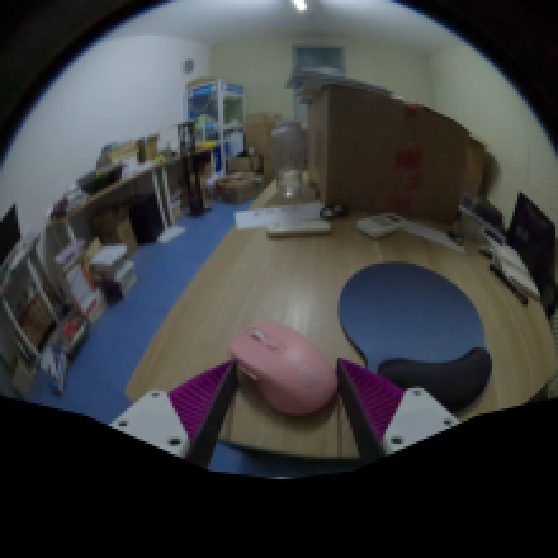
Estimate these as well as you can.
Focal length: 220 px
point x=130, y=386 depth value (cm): 17.4
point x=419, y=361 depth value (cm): 17.9
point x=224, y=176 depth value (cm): 277.6
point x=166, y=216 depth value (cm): 219.6
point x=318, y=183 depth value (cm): 57.7
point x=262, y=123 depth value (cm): 259.7
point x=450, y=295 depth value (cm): 26.1
